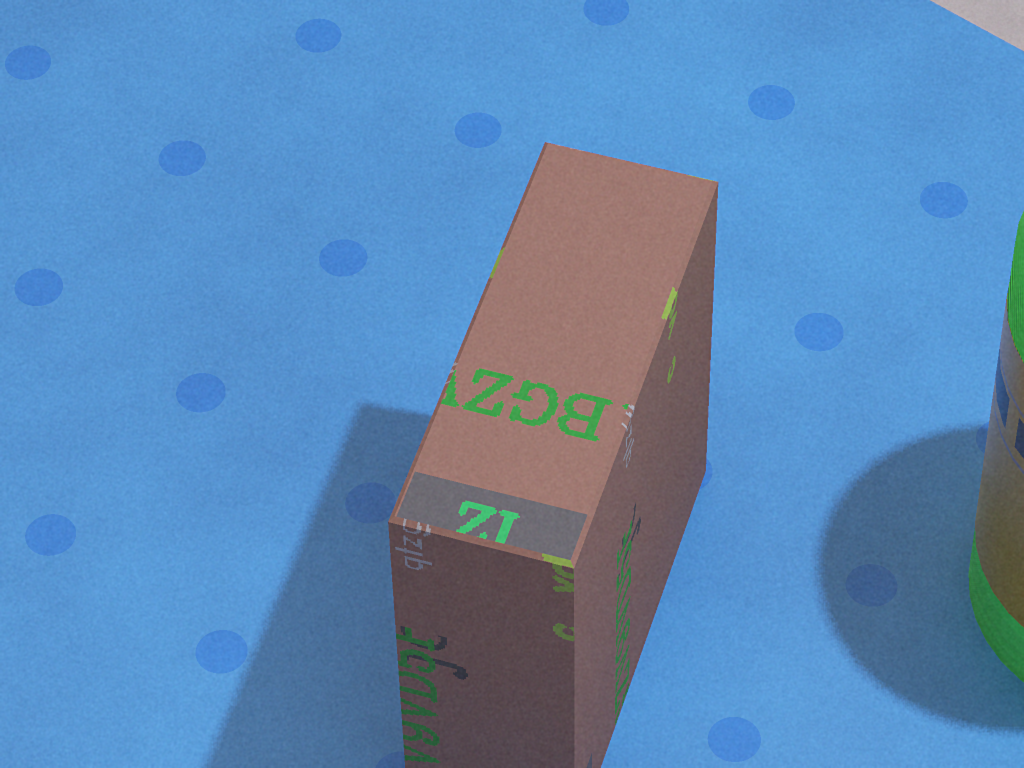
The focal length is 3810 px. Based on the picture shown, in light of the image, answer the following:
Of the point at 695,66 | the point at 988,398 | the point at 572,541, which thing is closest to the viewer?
the point at 572,541

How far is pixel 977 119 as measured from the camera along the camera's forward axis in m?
0.735

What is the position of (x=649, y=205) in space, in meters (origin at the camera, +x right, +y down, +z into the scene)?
(0.022, -0.029, 0.617)

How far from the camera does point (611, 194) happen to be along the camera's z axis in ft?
2.029

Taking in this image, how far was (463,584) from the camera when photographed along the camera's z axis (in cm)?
58.7

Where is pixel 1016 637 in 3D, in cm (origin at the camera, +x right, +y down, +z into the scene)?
(8.6, 4.3, 65.0)

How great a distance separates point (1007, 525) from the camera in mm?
633

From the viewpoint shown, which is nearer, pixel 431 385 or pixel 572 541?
pixel 572 541

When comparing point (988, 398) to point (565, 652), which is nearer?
point (565, 652)

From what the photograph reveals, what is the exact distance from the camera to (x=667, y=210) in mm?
616

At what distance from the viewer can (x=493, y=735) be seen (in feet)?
2.032

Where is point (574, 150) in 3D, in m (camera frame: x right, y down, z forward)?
(0.010, -0.038, 0.624)

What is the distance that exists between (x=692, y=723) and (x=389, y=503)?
7.1 centimetres

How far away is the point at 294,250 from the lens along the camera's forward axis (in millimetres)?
718

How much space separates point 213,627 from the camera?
666 mm

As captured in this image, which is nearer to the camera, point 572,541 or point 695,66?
point 572,541

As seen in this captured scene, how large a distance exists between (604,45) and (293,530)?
129 millimetres

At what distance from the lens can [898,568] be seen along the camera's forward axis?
67.1 centimetres

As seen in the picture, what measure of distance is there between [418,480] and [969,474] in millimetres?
139

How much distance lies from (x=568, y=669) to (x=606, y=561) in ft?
0.060

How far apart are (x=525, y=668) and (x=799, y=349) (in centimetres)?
12.4

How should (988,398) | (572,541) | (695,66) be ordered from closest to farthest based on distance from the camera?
(572,541), (988,398), (695,66)

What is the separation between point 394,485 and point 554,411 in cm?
9.7
